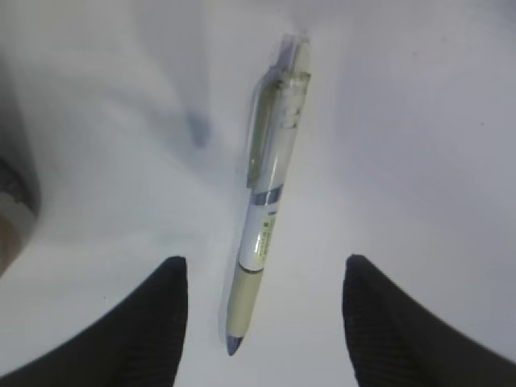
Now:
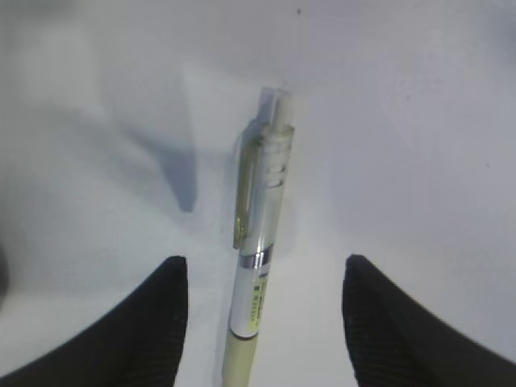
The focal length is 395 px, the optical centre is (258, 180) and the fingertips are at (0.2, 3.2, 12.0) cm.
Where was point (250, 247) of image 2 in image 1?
[262, 185]
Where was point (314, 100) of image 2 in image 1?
[330, 49]
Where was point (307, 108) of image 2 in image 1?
[323, 57]
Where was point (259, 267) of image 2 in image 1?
[269, 205]
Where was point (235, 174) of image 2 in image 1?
[253, 120]
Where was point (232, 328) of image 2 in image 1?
[241, 262]
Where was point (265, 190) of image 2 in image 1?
[280, 131]
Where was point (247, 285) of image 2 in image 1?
[258, 220]
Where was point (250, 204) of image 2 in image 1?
[264, 145]
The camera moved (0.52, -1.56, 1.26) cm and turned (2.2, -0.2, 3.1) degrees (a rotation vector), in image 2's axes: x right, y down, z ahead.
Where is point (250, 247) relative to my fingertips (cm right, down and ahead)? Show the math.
In image 1: (262, 185)
Lens distortion: small
With the camera's turn undone = (262, 185) rotated by (-2.2, 0.2, -3.1) degrees = (264, 200)
Shift in y = 200 - 247 = -47 px
Pixels from centre = 200 - 180 = 20 px
Depth = (focal length · move down - pixels from centre · move ahead) / shift = (395 · (-1.56) - 20 · 1.26) / (-47) = (-616.2 - 25.2) / (-47) = -641.4 / (-47) = 13.6 cm
Right of the camera = (x - centre x) · depth / focal length = (250 - 258) · 13.6 / 395 = -0.3 cm
Down from the camera = (y - centre y) · depth / focal length = (247 - 180) · 13.6 / 395 = 2.3 cm
From the fingertips = (right, down, depth) - fingertips = (-0.3, 2.3, 13.6) - (0.2, 3.2, 12.0) = (-0.5, -0.9, 1.6) cm
Would the fingertips close on that exact spot? no
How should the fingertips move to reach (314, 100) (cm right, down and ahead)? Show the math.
In image 1: (330, 49)
Lens distortion: small
With the camera's turn undone = (330, 49) rotated by (-2.2, 0.2, -3.1) degrees = (324, 62)
Shift in y = 62 - 100 = -38 px
Pixels from centre = 62 - 180 = -118 px
Depth = (focal length · move down - pixels from centre · move ahead) / shift = (395 · (-1.56) - (-118) · 1.26) / (-38) = (-616.2 - (-148.68)) / (-38) = -467.52 / (-38) = 12.3 cm
Right of the camera = (x - centre x) · depth / focal length = (314 - 258) · 12.3 / 395 = 1.7 cm
Down from the camera = (y - centre y) · depth / focal length = (100 - 180) · 12.3 / 395 = -2.5 cm
From the fingertips = (right, down, depth) - fingertips = (1.7, -2.5, 12.3) - (0.2, 3.2, 12.0) = (1.5, -5.7, 0.3) cm
Would the fingertips close on that exact spot? no
